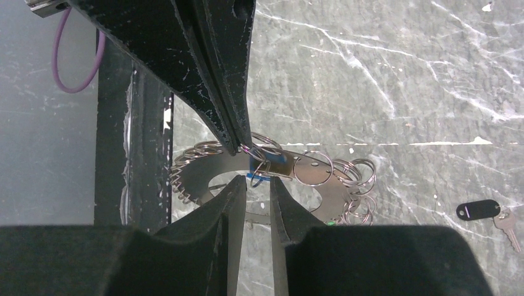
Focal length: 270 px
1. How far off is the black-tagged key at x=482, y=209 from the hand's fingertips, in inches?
13.5 inches.
